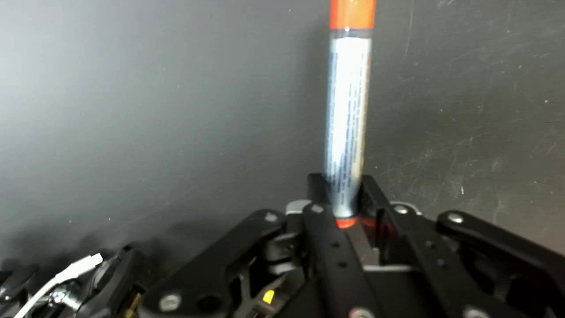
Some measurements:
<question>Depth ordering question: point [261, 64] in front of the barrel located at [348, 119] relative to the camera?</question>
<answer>no</answer>
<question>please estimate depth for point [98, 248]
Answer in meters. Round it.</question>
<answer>0.29 m</answer>
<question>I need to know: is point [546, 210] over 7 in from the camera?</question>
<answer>yes</answer>
